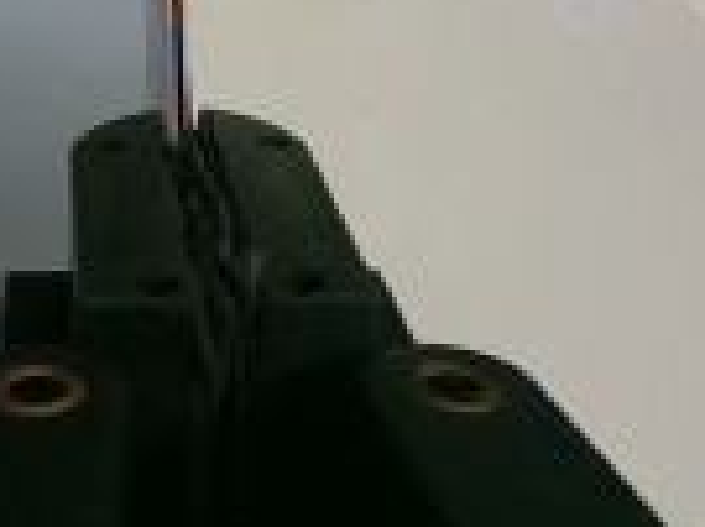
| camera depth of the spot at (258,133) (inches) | 4.2 |
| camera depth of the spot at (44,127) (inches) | 11.0 |
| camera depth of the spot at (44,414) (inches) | 2.7 |
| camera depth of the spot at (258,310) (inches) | 3.2 |
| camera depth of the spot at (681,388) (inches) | 7.6 |
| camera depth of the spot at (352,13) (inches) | 7.2 |
